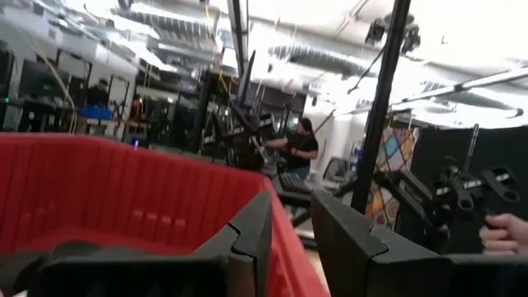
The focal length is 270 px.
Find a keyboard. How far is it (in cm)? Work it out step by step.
Location: (292, 184)
Edge pixels: (280, 181), (306, 185)
Size in the image = √((306 − 280)² + (185 − 181)²) = 26 px
True size ≈ 14.5 cm
Depth = focal length × true size ÷ size in the image = 270 × 14.5 ÷ 26 = 150.6 cm
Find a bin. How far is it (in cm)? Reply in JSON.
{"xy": [97, 190], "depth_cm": 60.2}
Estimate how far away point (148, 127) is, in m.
6.331
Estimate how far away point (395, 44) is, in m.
0.819
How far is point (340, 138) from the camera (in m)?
6.330
